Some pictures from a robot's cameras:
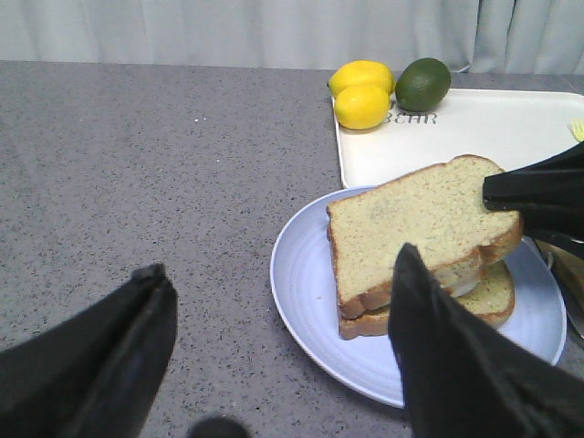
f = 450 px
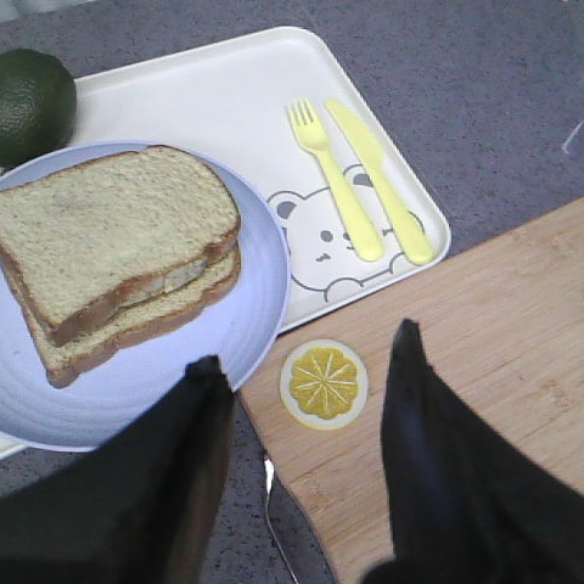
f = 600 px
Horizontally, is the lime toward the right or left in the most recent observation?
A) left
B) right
A)
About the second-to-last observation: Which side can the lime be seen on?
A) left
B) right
B)
